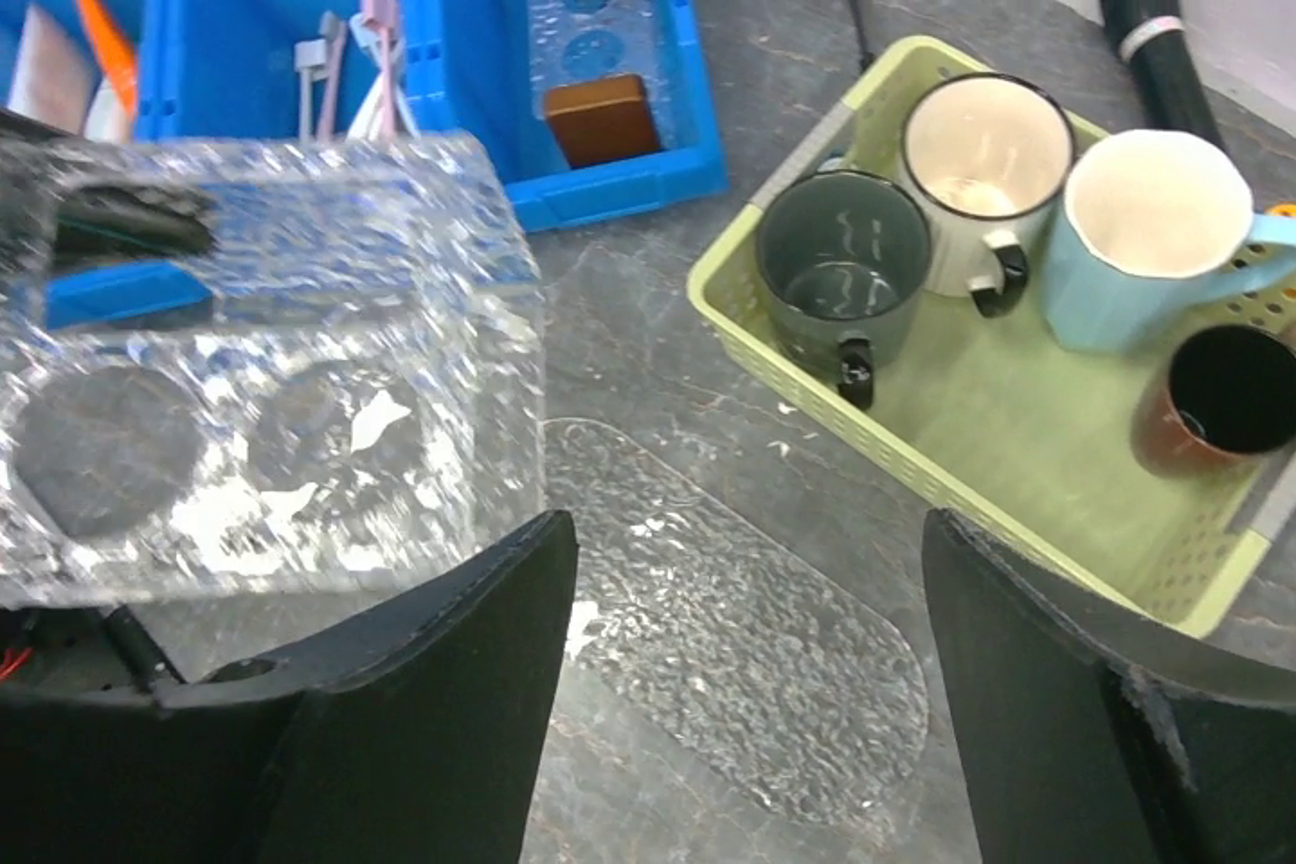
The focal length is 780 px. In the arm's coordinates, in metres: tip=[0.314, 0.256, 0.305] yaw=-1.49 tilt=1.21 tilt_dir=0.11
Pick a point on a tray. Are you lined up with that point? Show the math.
Tray: at (996, 427)
Where the gripper would land, going straight down: (791, 635)
Error right in the picture ≈ 0.120 m
Error up in the picture ≈ 0.116 m
Picture right, in the arm's axes = (cos(yaw), sin(yaw)) = (cos(-1.49), sin(-1.49)) = (0.081, -0.997)
Picture up, in the arm's axes = (-sin(yaw), cos(yaw)) = (0.997, 0.081)
Move = error right × picture right + error up × picture up = 0.120 × (0.081, -0.997) + 0.116 × (0.997, 0.081) = (0.125, -0.110) m
Target = tip + move = (0.314, 0.256) + (0.125, -0.110) = (0.439, 0.146) m
Length of the move = √(0.125² + (-0.110)²) = 0.167 m
Lined up (within 0.02 m)? 0.167 ≥ 0.02, so no
